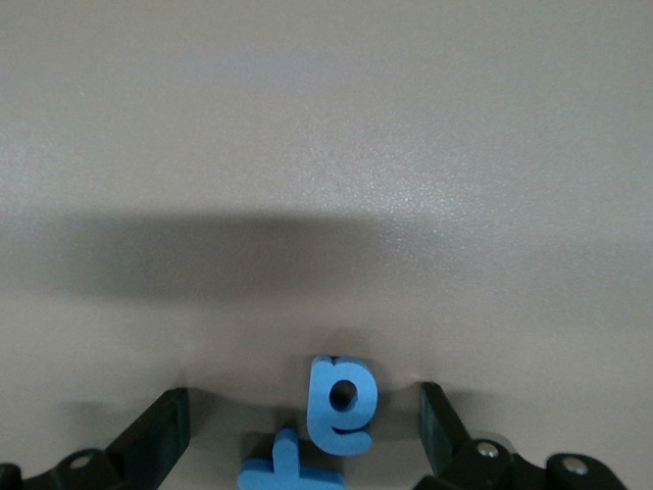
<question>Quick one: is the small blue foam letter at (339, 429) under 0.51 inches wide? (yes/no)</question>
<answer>no</answer>
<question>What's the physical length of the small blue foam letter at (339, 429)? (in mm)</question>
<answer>Probably 34 millimetres.</answer>
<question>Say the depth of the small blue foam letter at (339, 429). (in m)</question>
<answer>The camera is 0.138 metres from the small blue foam letter at (339, 429).</answer>
